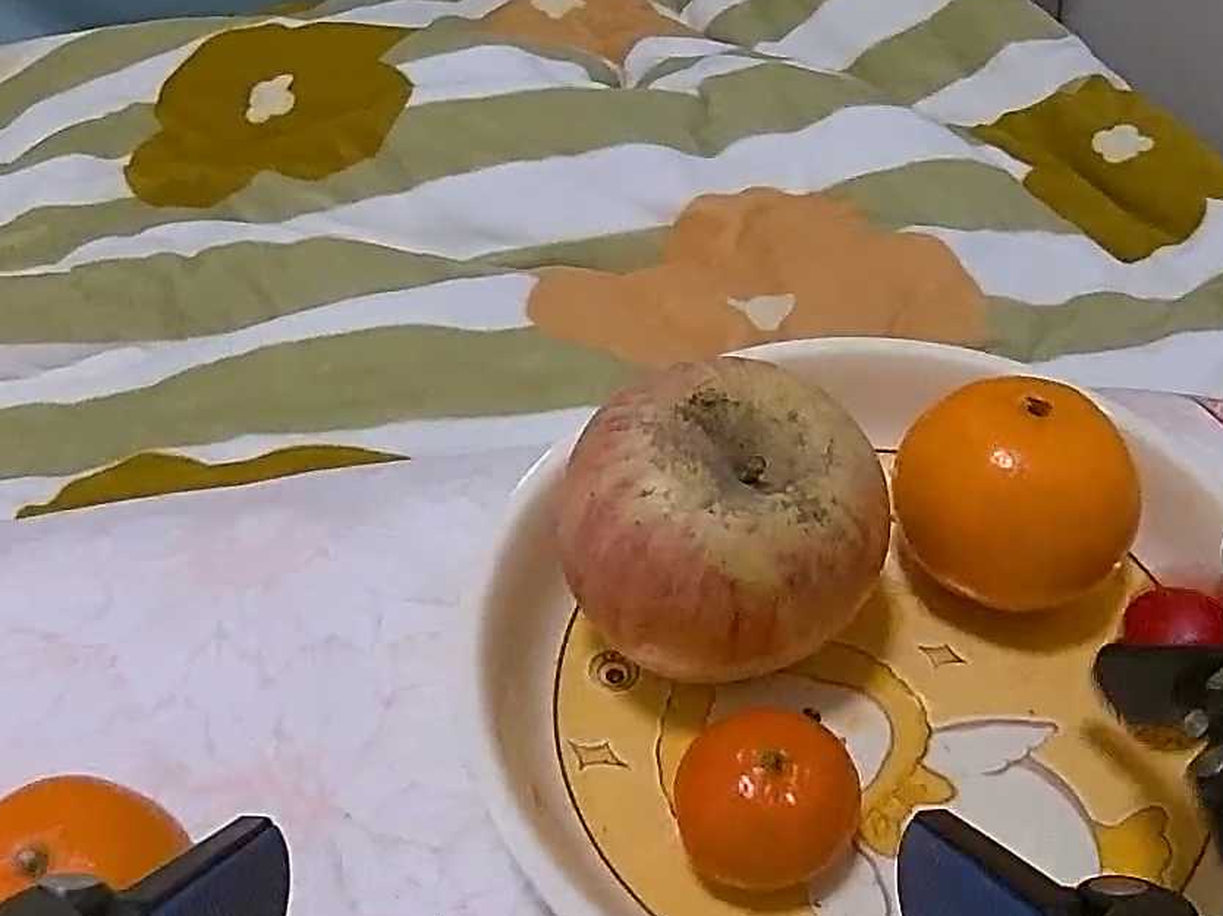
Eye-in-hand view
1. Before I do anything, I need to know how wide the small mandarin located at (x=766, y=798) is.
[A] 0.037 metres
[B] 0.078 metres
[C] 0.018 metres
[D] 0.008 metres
A
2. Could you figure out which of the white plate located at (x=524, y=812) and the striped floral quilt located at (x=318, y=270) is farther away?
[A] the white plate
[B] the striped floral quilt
B
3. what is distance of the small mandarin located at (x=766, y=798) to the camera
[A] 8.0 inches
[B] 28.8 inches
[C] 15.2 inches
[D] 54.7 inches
A
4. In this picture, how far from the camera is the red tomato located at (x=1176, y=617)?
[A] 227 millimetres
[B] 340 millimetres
A
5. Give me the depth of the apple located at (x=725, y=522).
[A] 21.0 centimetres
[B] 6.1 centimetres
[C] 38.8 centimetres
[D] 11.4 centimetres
A
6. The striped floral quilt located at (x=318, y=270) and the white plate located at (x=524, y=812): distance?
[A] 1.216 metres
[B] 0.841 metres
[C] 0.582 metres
C
